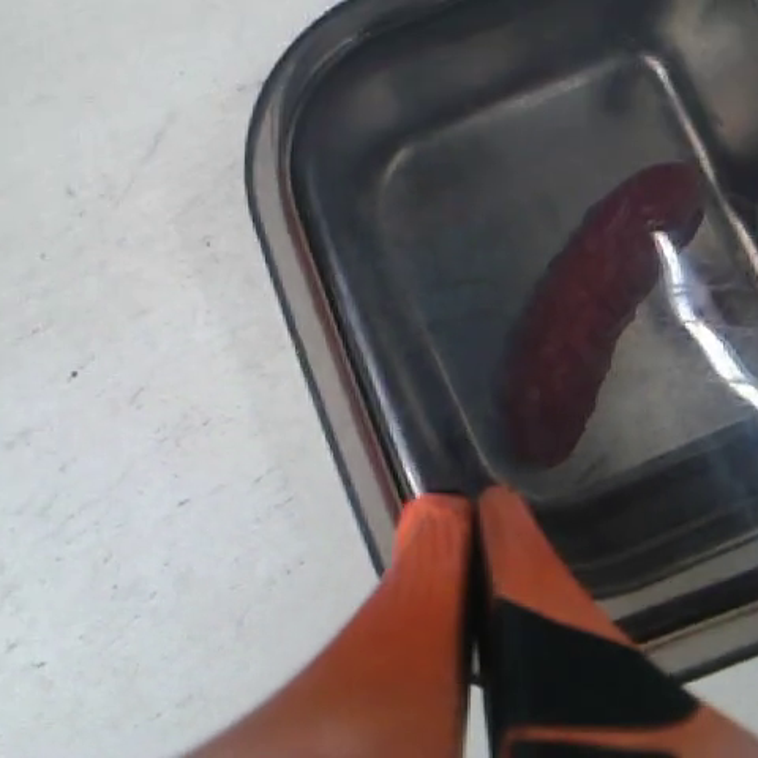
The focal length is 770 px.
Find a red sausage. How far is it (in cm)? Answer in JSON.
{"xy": [588, 292], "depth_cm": 21.6}
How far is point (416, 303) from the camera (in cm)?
22.9
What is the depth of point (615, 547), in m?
0.222
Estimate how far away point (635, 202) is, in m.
0.219
